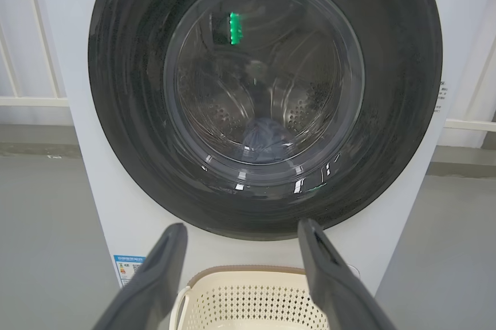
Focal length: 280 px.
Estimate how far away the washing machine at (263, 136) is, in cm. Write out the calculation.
Physical size ≈ 57.8 cm
Edges: (78, 136), (438, 136)
Size in pixels = 438 − 78 = 360 px
Depth = focal length × physical size / size in pixels = 280 × 57.8 / 360 = 45.0 cm
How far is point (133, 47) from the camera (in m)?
0.37
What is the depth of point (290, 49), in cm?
40.7
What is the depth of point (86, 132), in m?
0.44
